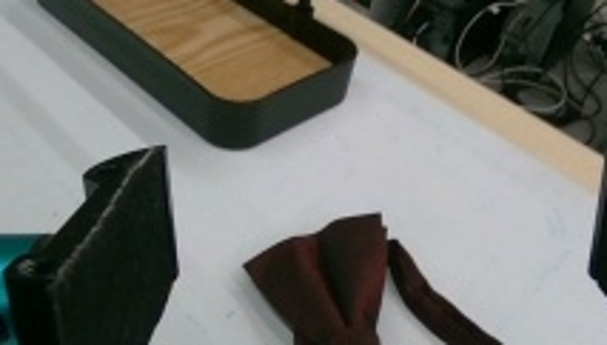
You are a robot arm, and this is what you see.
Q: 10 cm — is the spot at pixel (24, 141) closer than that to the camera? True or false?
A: False
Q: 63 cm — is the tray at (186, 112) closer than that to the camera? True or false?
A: True
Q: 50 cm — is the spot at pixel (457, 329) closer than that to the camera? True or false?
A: True
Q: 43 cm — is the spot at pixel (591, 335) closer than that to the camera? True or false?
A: True
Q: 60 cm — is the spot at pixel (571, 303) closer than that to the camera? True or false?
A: True
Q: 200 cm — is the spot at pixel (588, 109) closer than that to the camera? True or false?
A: True
